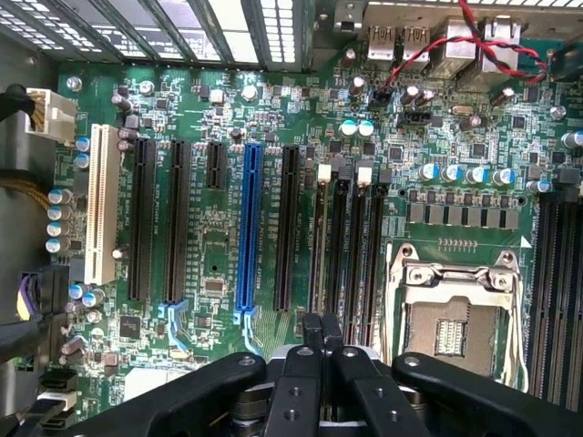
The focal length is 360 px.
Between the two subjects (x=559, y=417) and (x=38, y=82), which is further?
(x=38, y=82)

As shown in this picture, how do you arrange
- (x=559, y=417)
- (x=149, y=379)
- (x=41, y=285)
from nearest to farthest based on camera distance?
(x=559, y=417), (x=41, y=285), (x=149, y=379)

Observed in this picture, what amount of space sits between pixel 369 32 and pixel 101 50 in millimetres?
138

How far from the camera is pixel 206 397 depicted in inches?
3.47

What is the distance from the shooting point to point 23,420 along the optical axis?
188 millimetres

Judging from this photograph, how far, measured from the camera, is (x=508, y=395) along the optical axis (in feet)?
0.28

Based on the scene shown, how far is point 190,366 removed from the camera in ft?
0.67

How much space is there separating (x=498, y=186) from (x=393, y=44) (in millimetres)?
96

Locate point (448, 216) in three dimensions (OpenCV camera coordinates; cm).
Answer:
(8.5, -0.3, 19.3)

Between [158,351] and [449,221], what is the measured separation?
0.18 metres

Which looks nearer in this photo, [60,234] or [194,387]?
[194,387]

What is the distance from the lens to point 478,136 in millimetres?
196

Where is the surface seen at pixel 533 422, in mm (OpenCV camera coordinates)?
(51, 42, 74)

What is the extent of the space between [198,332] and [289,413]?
13.9 centimetres

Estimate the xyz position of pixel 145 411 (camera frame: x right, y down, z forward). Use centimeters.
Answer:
(-3.2, 4.2, 7.8)

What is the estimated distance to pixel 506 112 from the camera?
0.20 metres

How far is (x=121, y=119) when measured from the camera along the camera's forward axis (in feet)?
0.65

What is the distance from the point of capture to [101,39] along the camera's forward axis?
6.84 inches

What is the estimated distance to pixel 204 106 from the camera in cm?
20.0

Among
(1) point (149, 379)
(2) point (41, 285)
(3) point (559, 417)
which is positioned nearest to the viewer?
(3) point (559, 417)

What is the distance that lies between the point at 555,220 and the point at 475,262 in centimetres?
4.9

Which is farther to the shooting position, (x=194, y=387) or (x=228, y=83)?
(x=228, y=83)

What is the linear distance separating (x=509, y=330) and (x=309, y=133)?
15.4cm
